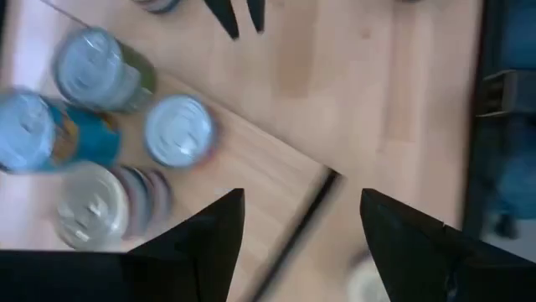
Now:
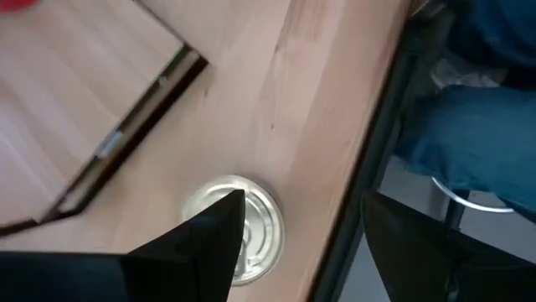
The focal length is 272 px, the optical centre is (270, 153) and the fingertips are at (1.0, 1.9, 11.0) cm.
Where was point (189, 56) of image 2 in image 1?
[324, 173]
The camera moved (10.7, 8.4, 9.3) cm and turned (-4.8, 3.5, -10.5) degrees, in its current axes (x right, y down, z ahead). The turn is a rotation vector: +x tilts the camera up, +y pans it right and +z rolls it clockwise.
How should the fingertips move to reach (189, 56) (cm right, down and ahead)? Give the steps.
Same point in image 1: (324, 173)
Lens distortion: small
With the camera's turn undone = (324, 173) rotated by (4.8, -3.5, 10.5) degrees = (304, 158)
Disparity in x = 304 - 189 = 115 px
Pixels from centre = 304 - 270 = 34 px
Depth = (focal length · move right - pixels from centre · move ahead) / disparity = (272 · 10.7 - 34 · 9.3) / 115 = (2910.4 - 316.2) / 115 = 2594.2 / 115 = 22.6 cm
Right of the camera = (x - centre x) · depth / focal length = (189 - 270) · 22.6 / 272 = -6.7 cm
Down from the camera = (y - centre y) · depth / focal length = (56 - 153) · 22.6 / 272 = -8.1 cm
From the fingertips = (right, down, depth) - fingertips = (-6.7, -8.1, 22.6) - (1.0, 1.9, 11.0) = (-7.7, -10.0, 11.6) cm
Between the fingers? no
